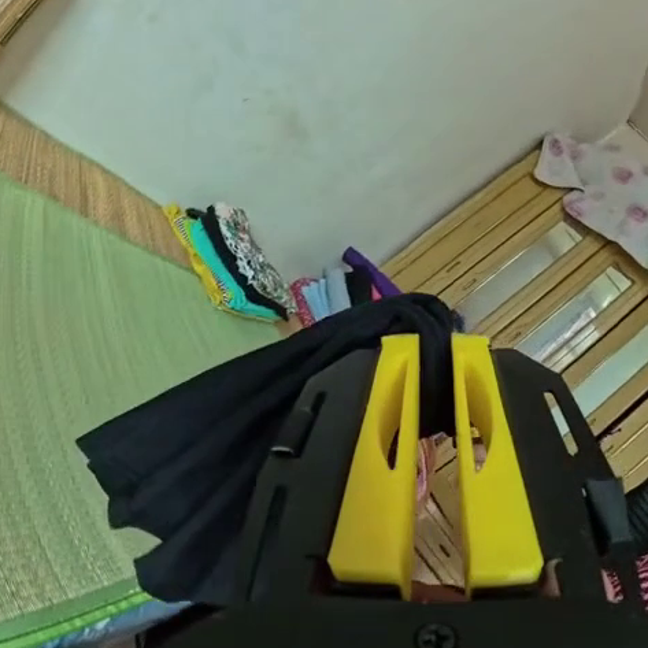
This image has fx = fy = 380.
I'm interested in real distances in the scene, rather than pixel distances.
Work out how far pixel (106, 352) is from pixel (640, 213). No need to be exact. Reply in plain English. Taking depth into account, pixel (106, 352) and pixel (640, 213) are 2.72m apart.
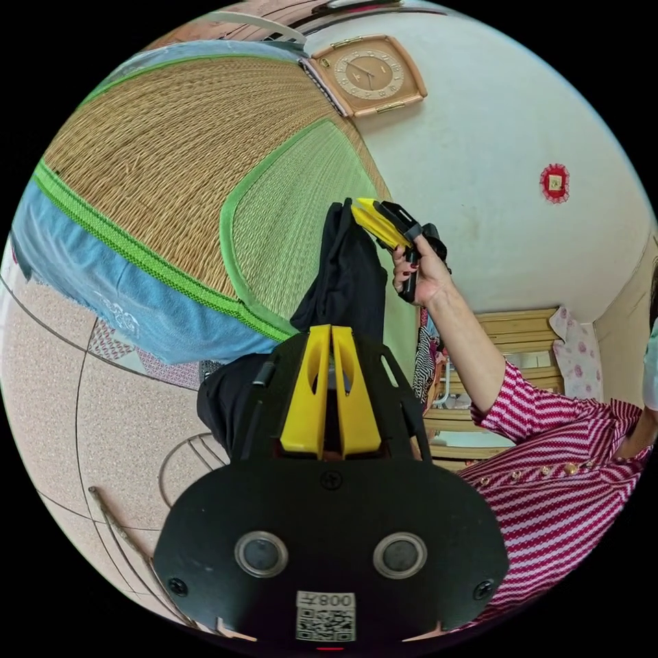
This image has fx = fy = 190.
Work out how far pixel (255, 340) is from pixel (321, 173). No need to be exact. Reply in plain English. Taking depth into account, pixel (255, 340) and pixel (321, 173) are 0.43m apart.
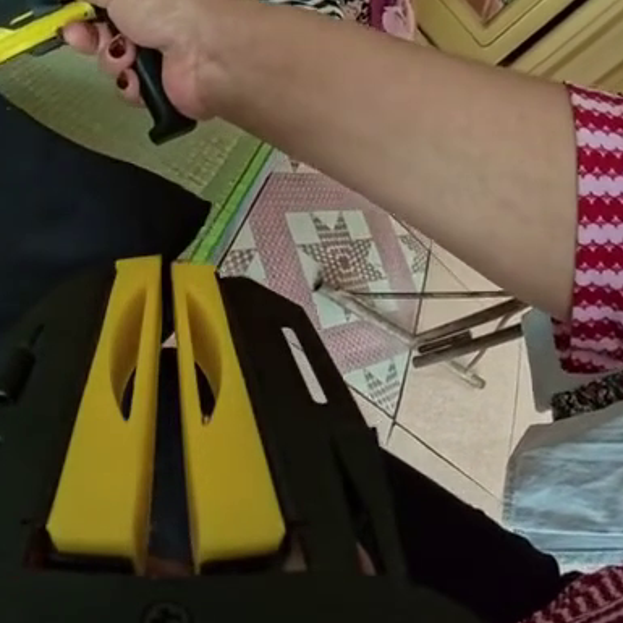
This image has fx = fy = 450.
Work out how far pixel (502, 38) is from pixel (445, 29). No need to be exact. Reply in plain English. Taking depth into account, pixel (502, 38) and pixel (445, 29) are 0.21m apart.
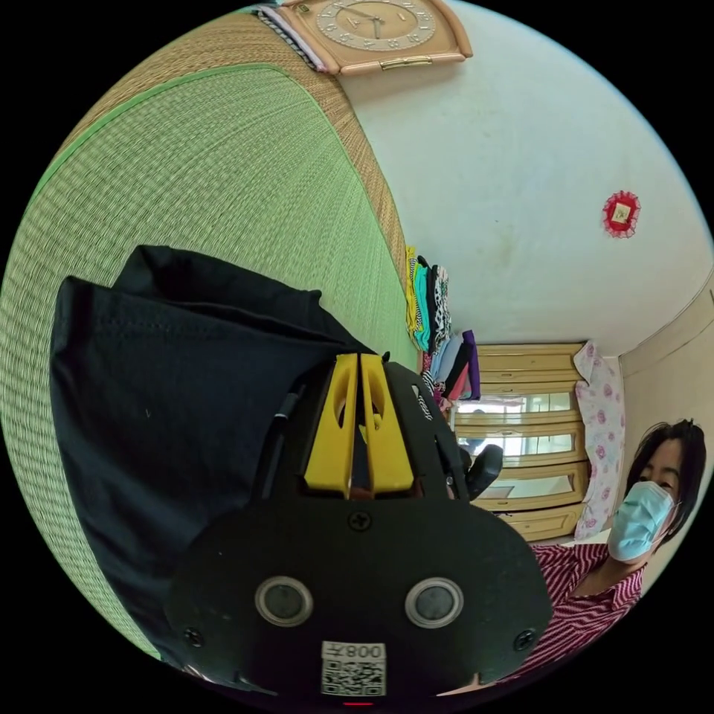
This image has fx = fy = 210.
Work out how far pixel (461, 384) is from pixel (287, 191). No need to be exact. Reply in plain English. Taking depth into account, pixel (461, 384) and pixel (287, 191) are 1.73m apart.
